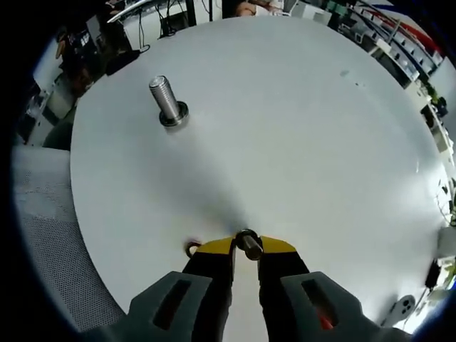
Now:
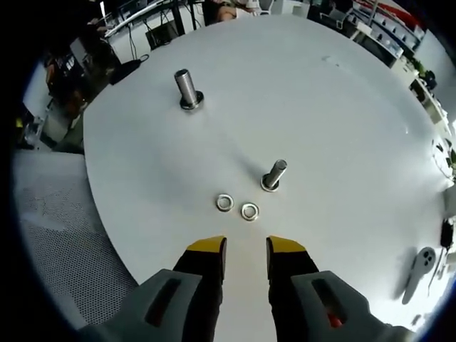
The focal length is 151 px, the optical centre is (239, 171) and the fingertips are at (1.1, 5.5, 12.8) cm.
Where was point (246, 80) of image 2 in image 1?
[248, 90]
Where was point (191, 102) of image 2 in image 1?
[172, 117]
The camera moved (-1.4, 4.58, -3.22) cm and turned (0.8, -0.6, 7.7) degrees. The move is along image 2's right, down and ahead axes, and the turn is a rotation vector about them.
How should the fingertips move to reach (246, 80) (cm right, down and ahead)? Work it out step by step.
Match in image 1: (248, 90)
Lens distortion: too large to triangulate
Estimated depth ≈ 21.3 cm
Right of the camera ≈ 1.2 cm
Down from the camera ≈ -14.9 cm
Offset = (right, down, depth) - fingertips = (1.2, -14.9, 21.3) - (1.1, 5.5, 12.8) = (0.1, -20.4, 8.5) cm
Would the fingertips close on that exact spot? no
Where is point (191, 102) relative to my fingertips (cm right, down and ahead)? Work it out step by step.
Match in image 1: (172, 117)
Lens distortion: too large to triangulate
Estimated depth ≈ 17.4 cm
Right of the camera ≈ -6.3 cm
Down from the camera ≈ -9.0 cm
Offset = (right, down, depth) - fingertips = (-6.3, -9.0, 17.4) - (1.1, 5.5, 12.8) = (-7.4, -14.5, 4.6) cm
Would the fingertips close on that exact spot? no
